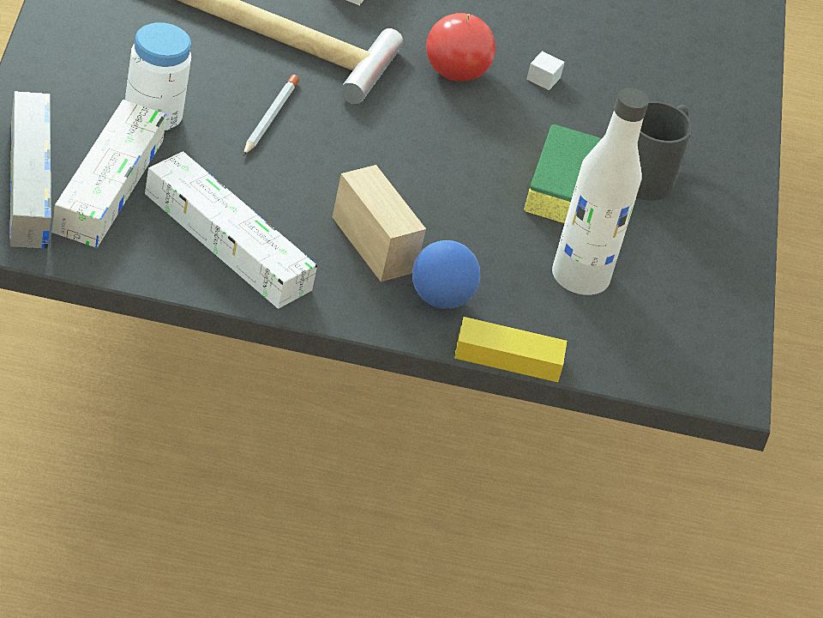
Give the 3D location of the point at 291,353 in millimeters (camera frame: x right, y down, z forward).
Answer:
(-153, 57, 3476)

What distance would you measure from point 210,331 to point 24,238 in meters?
0.200

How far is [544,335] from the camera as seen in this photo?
104.71 inches

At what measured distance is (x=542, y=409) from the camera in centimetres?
348.1

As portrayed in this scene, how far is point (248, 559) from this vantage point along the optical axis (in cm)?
321.4

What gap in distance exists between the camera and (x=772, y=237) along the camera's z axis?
282.8 centimetres

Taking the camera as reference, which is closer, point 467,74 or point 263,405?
point 467,74

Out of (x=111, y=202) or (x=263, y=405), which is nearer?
(x=111, y=202)

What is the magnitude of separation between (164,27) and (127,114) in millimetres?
96

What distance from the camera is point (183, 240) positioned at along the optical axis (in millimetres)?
2667

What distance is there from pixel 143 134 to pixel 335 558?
727 mm

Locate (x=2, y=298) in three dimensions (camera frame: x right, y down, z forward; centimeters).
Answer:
(-52.1, -1.4, 345.6)

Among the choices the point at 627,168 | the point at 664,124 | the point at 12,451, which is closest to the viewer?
the point at 627,168

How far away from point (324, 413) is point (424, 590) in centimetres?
30.1

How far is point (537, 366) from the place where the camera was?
8.548ft

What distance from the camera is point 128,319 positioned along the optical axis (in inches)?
136.53

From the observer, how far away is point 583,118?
2916 millimetres
